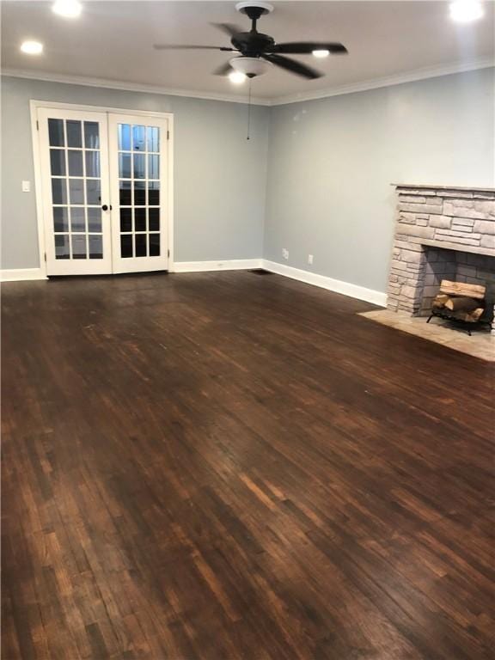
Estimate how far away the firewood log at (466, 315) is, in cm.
525.0
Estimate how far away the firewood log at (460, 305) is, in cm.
527.7
